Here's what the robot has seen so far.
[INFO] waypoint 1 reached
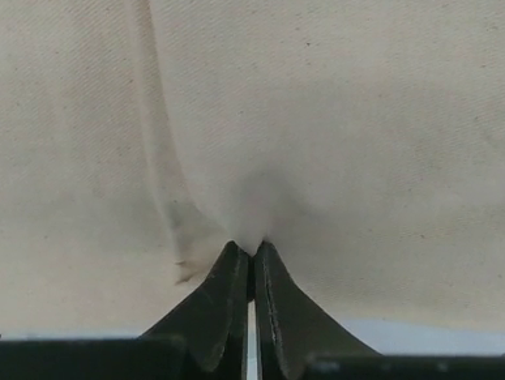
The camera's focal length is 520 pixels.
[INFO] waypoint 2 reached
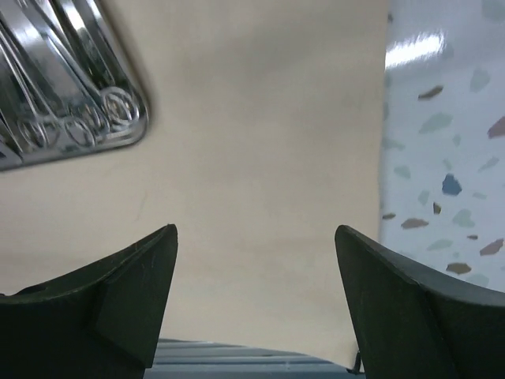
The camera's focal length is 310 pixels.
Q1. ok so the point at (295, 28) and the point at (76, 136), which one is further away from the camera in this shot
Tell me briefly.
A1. The point at (76, 136), I'd say.

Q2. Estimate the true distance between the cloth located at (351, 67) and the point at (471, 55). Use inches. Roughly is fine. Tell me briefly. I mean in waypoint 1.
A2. They're about 1in apart.

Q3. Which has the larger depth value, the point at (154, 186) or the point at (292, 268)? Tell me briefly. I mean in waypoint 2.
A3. Farther: the point at (292, 268)

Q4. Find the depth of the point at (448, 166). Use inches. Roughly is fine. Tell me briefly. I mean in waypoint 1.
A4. About 5in from the camera.

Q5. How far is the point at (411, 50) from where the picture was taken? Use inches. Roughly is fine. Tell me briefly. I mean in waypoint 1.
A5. Estimated at 5in.

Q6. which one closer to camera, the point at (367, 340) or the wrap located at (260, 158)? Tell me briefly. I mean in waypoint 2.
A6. Closer: the point at (367, 340)

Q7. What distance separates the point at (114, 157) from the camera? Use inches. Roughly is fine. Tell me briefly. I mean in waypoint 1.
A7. 5in, roughly.

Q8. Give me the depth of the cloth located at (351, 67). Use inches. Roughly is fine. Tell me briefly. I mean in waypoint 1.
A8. 5in.

